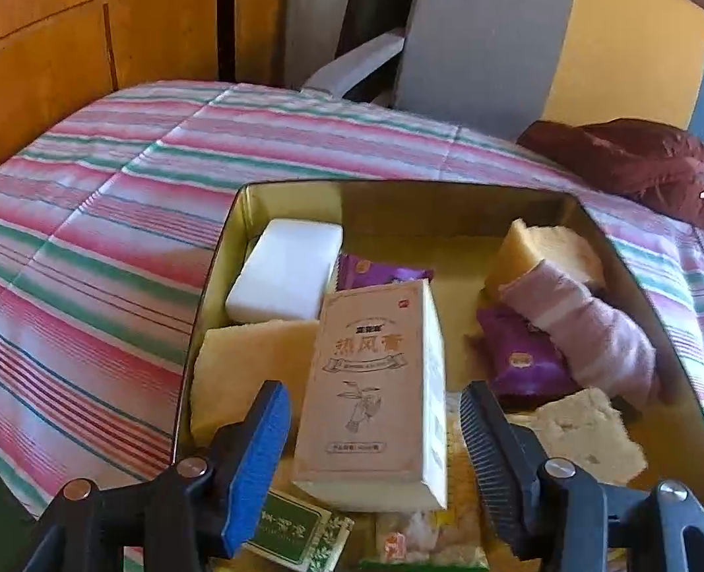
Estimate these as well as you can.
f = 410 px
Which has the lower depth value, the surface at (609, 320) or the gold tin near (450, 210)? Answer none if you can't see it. Should be the surface at (609, 320).
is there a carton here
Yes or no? Yes
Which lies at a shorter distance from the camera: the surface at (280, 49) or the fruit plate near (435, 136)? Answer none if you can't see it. none
